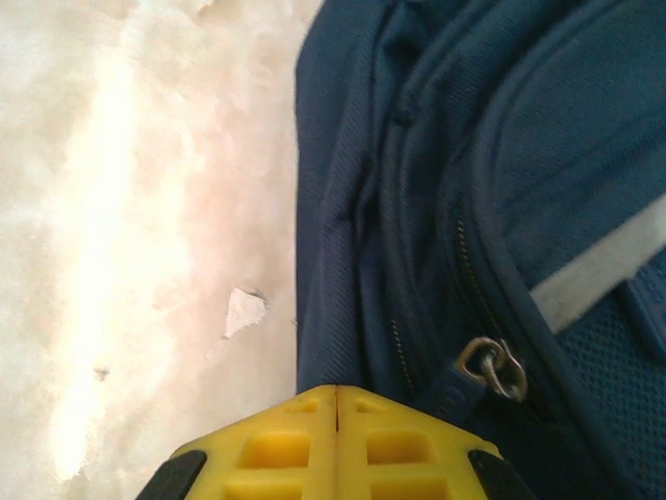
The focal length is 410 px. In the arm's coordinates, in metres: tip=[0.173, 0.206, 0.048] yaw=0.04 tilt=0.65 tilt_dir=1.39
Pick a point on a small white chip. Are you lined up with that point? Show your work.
Small white chip: at (245, 310)
Where the gripper would land, going straight down: (314, 385)
Gap right in the picture ≈ -0.022 m
Gap up in the picture ≈ 0.024 m
Picture right, in the arm's axes = (cos(yaw), sin(yaw)) = (cos(0.04), sin(0.04)) = (0.999, 0.040)
Picture up, in the arm's axes = (-sin(yaw), cos(yaw)) = (-0.040, 0.999)
Move = gap right × picture right + gap up × picture up = -0.022 × (0.999, 0.040) + 0.024 × (-0.040, 0.999) = (-0.023, 0.023) m
Goal = tip + move = (0.173, 0.206) + (-0.023, 0.023) = (0.150, 0.229) m
Length of the move = √((-0.023)² + 0.023²) = 0.033 m
Lined up (within 0.02 m)? 0.033 ≥ 0.02, so no
